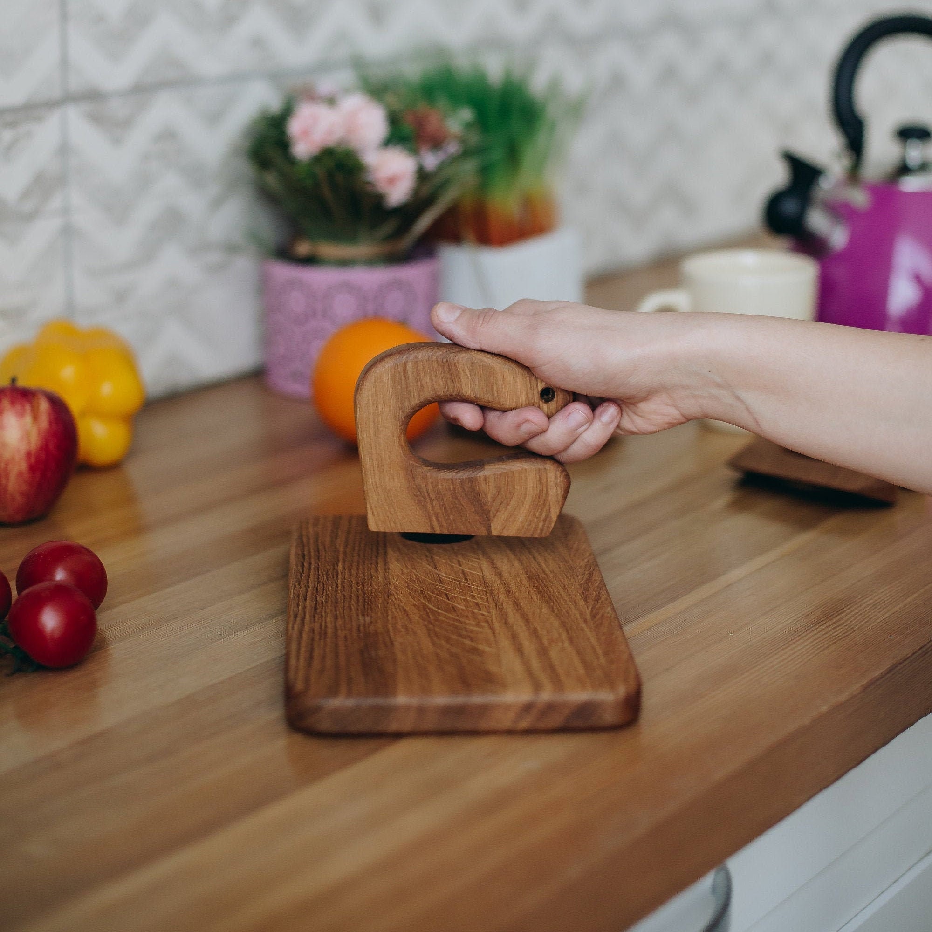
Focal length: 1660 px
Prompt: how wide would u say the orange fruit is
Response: about 77 mm

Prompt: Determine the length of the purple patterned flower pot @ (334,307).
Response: about 124 mm

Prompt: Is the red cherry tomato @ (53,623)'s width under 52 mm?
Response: yes

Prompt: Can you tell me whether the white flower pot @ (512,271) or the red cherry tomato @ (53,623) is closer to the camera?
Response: the red cherry tomato

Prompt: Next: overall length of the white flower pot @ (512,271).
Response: about 101 mm

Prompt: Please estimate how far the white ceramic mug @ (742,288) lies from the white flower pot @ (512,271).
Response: about 178 mm

